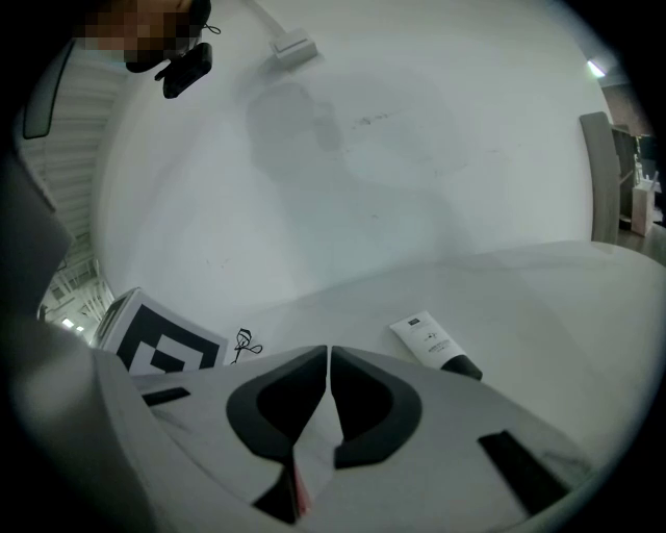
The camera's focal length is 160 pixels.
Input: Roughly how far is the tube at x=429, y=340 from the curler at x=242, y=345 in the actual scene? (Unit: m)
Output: 0.357 m
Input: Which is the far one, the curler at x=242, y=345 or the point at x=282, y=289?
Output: The point at x=282, y=289
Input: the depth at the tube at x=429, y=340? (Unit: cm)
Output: 13.4 cm
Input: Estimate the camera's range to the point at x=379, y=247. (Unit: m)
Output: 0.327 m
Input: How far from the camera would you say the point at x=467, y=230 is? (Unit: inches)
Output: 10.9 in
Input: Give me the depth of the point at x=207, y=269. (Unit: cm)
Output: 42.6 cm
